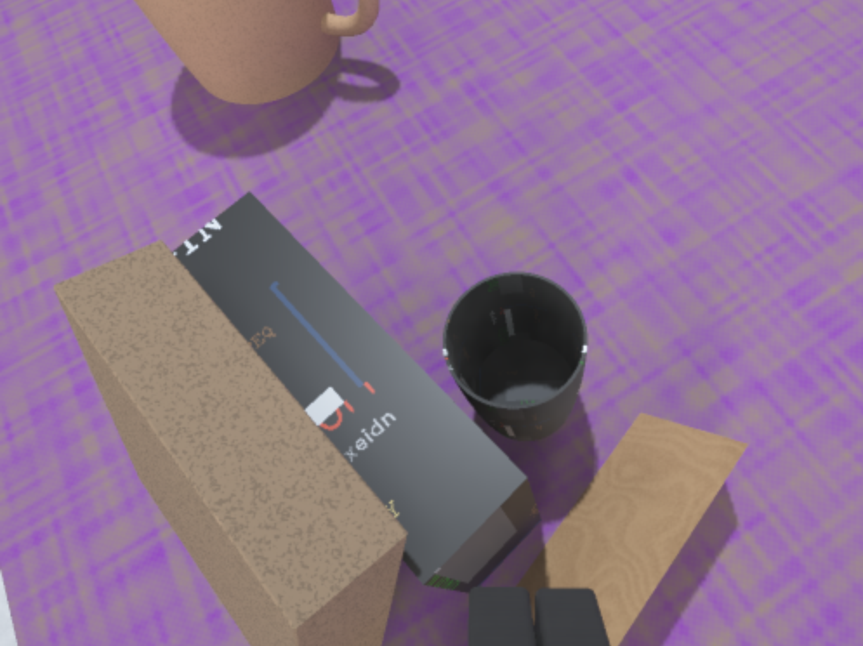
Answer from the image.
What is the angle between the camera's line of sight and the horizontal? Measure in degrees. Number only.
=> 66
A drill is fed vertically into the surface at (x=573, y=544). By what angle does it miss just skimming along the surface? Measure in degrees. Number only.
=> 38
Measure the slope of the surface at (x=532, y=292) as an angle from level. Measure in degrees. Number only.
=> 89
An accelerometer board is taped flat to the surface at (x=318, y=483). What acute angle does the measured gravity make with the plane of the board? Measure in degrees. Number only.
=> 68
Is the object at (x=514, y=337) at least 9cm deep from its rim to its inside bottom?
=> no
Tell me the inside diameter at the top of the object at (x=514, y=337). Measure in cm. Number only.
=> 4
